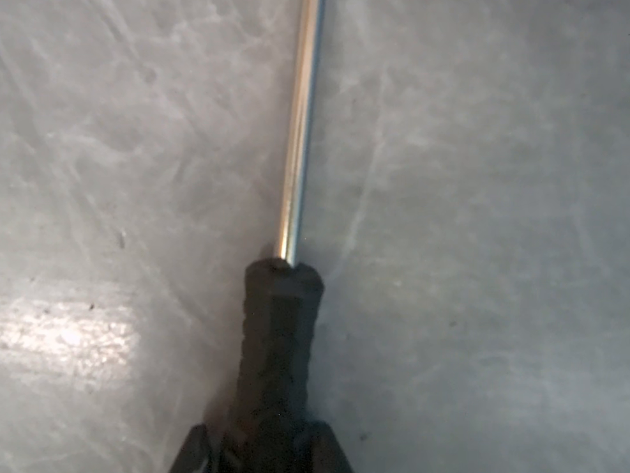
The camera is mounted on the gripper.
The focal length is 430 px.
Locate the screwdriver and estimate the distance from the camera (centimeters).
x=274, y=346, 8.4 cm
